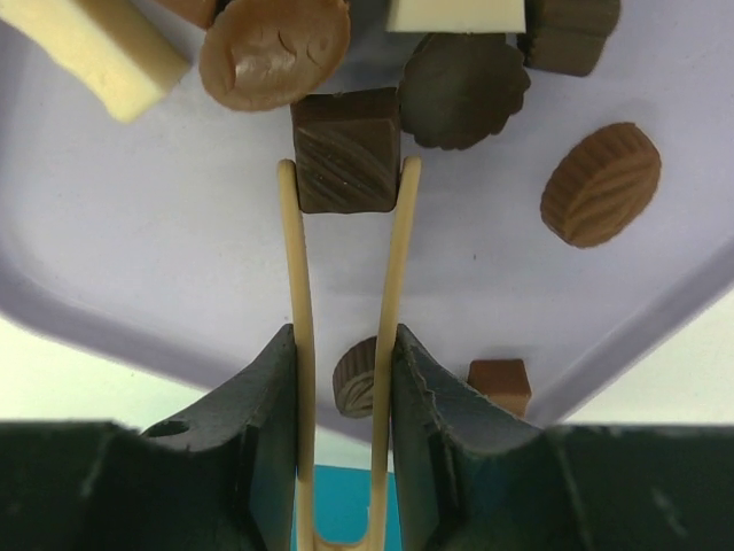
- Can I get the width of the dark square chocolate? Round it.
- Around 2 centimeters.
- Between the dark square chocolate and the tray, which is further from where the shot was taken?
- The tray.
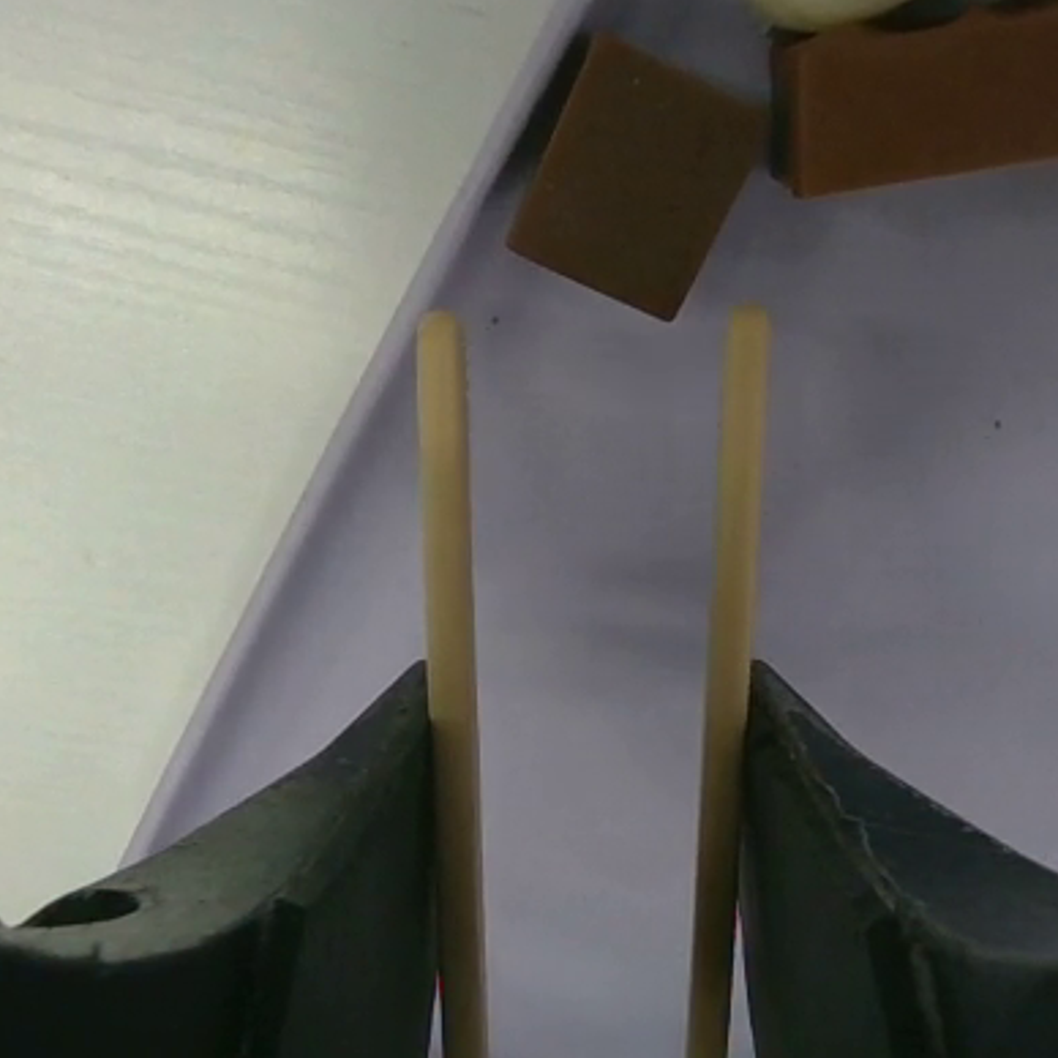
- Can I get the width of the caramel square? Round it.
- Around 2 centimeters.
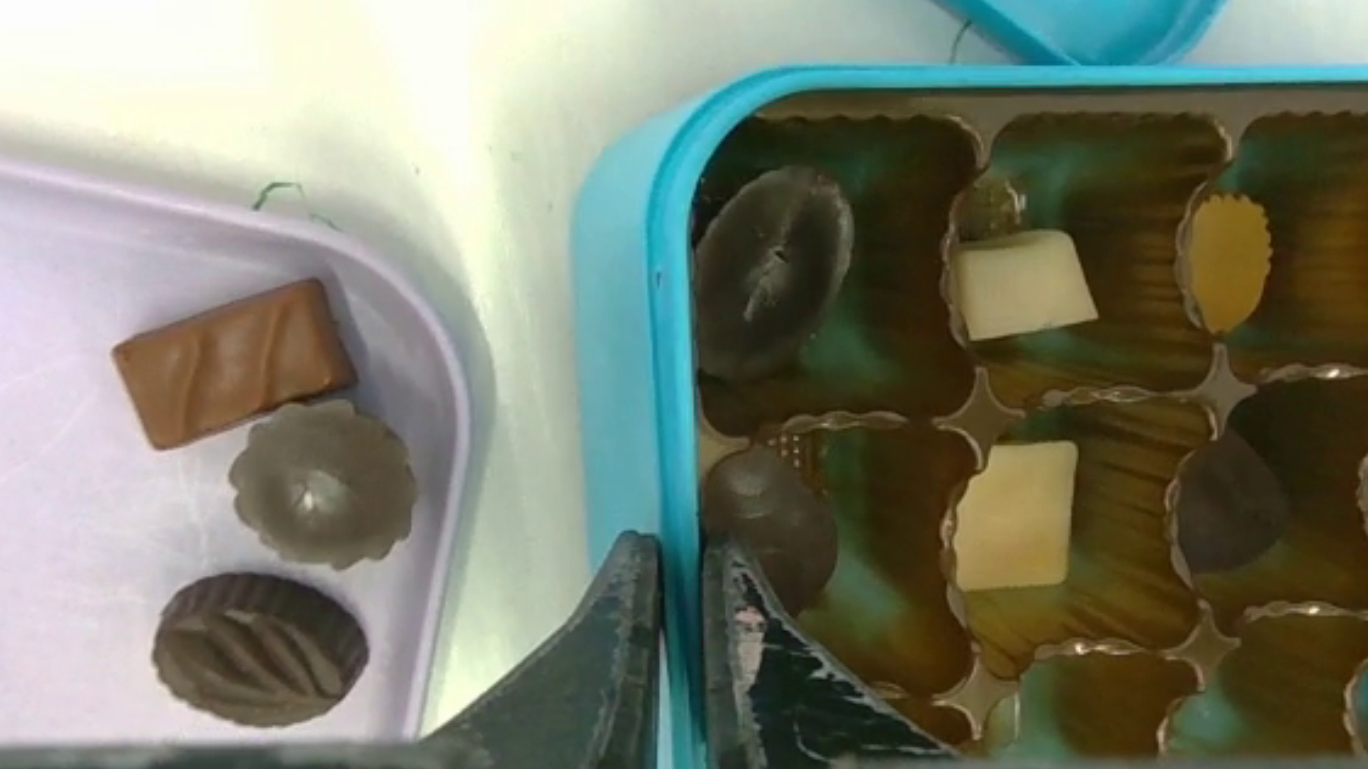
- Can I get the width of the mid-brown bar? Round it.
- Around 2 centimeters.
